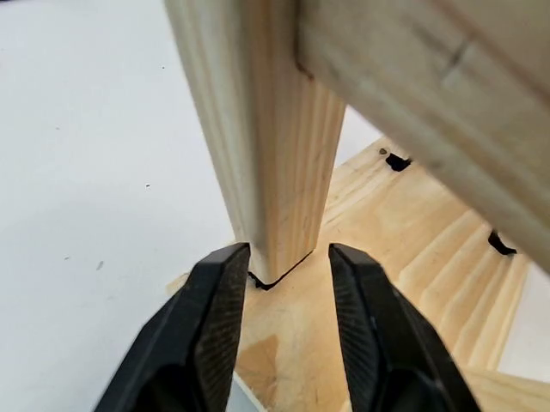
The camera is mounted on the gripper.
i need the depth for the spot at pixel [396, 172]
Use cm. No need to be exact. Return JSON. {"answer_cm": 20}
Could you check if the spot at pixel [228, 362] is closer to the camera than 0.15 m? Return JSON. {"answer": true}
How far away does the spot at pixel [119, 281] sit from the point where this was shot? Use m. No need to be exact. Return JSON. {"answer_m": 0.14}
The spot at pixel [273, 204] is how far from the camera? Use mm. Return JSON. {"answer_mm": 87}
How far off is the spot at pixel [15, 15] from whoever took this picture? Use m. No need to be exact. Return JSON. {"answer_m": 0.23}
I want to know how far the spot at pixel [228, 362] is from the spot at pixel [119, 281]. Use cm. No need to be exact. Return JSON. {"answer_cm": 10}
